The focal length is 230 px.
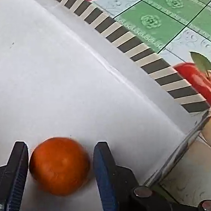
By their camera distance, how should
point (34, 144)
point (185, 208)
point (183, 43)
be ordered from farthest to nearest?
point (183, 43)
point (34, 144)
point (185, 208)

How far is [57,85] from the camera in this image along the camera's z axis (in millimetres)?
162

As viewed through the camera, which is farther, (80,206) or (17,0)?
(17,0)

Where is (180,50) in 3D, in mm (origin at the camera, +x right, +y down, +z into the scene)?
(70, -48, 197)

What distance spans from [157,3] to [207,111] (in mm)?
157

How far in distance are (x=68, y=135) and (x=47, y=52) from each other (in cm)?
7.2

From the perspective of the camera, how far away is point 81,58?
0.574ft

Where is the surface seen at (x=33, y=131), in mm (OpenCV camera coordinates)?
(-47, 18, 144)

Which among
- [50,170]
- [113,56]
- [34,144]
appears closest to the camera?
[50,170]

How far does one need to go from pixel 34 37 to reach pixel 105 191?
14.3 centimetres

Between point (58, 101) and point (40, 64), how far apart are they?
3.6 centimetres

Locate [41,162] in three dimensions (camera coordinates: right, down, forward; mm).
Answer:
(-32, 30, 113)

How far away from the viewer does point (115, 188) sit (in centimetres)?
8.6

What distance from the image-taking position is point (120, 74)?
169 mm

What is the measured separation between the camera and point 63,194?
0.117 meters

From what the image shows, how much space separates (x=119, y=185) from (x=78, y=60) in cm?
11.2

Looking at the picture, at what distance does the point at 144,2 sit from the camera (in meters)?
0.232

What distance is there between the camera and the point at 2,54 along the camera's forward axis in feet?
0.560

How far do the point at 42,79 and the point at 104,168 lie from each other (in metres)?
0.091

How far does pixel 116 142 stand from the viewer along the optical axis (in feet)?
0.481

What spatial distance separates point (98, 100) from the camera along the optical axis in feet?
0.523

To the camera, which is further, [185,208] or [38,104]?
[38,104]

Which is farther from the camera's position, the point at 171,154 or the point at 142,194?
the point at 171,154
